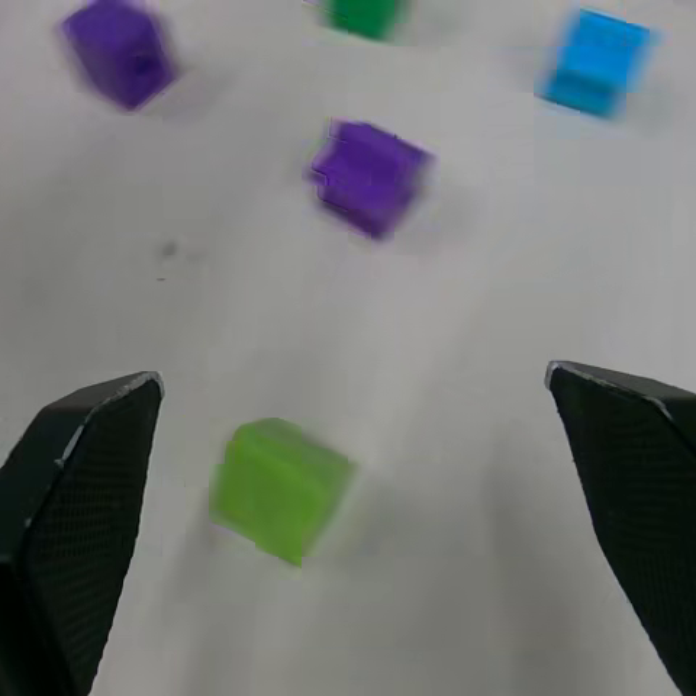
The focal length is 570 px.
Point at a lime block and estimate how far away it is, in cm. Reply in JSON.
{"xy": [279, 489], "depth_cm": 13.6}
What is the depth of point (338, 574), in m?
0.144
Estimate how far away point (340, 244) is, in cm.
19.8
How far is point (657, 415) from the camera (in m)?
0.072
